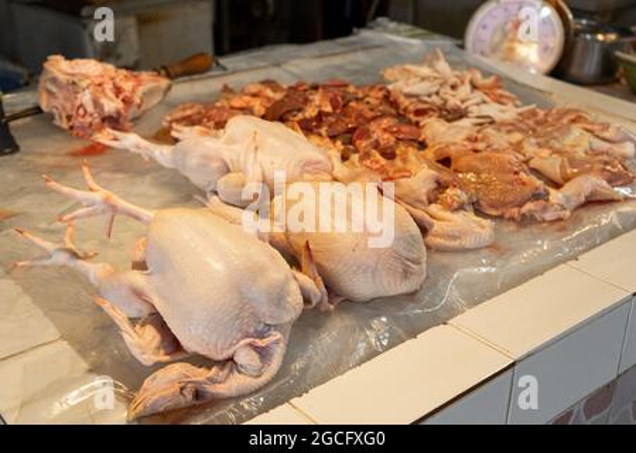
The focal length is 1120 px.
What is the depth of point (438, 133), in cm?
180.8
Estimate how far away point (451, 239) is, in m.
1.512
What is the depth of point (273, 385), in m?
1.271
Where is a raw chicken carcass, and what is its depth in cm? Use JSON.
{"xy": [191, 300], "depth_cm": 125.1}
